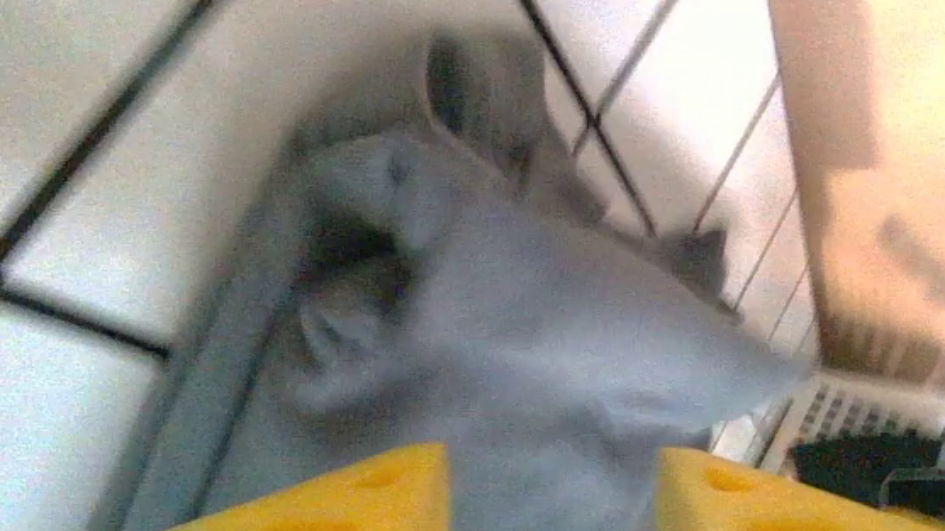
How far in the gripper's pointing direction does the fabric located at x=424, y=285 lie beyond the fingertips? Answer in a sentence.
Ignoring sideways offset, the fabric located at x=424, y=285 is ahead of the fingertips along the tool axis by 0.042 m.
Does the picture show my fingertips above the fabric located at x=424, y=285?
No.
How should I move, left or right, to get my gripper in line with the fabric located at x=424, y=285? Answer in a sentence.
The lateral correction needed for the fabric located at x=424, y=285 is to the left.
